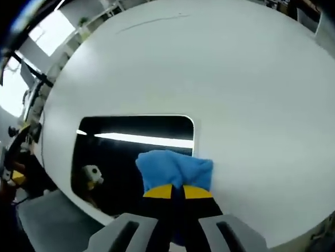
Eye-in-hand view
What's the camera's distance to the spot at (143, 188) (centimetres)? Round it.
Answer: 13 centimetres.
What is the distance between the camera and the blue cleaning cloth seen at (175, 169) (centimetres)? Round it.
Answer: 11 centimetres.
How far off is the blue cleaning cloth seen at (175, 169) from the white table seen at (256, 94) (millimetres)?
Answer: 155 millimetres.
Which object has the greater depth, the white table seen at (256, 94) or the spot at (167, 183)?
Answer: The white table seen at (256, 94).
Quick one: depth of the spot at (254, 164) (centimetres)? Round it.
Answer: 11 centimetres.
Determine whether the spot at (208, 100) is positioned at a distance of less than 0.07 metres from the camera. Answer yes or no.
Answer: No.
